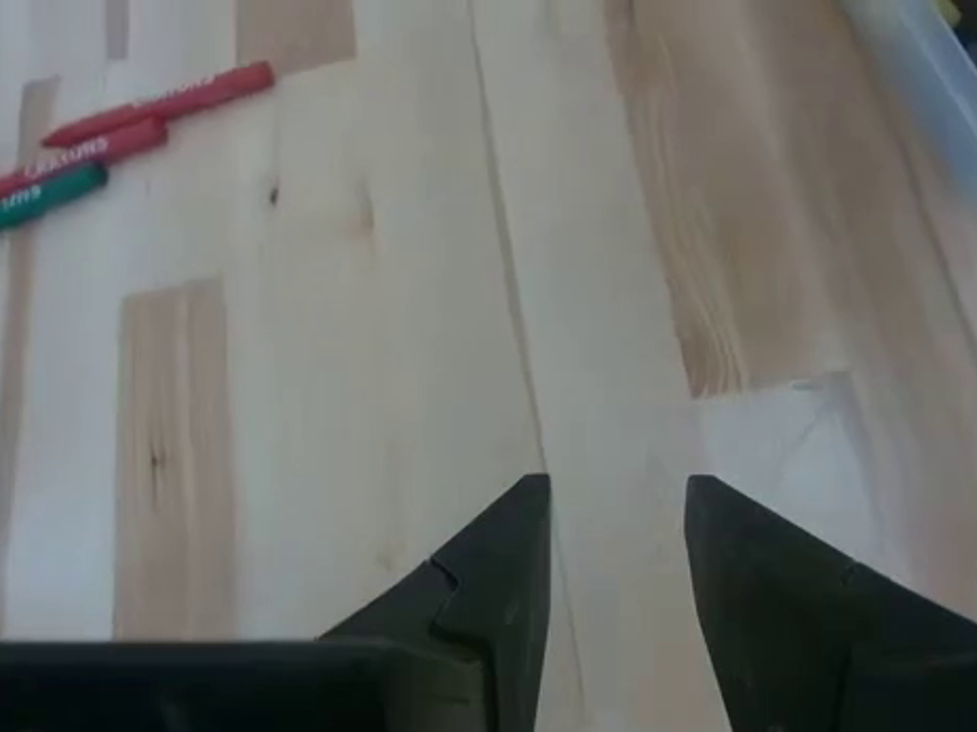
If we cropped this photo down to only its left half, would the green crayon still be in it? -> yes
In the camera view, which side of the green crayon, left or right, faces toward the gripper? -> right
